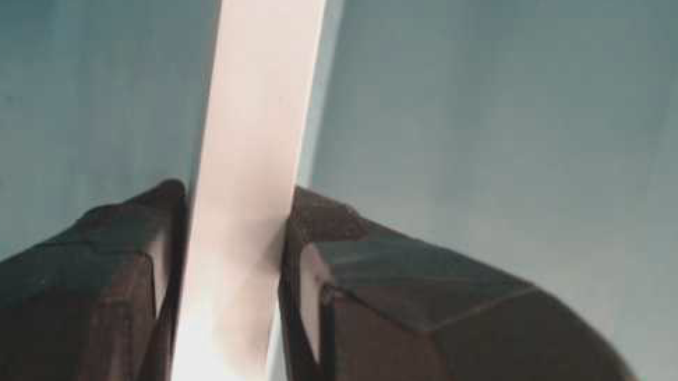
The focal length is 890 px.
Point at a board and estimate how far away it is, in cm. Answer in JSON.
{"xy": [281, 27], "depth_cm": 12.7}
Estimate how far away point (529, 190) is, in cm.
38.1
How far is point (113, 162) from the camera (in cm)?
37.9
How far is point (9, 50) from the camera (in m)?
0.368
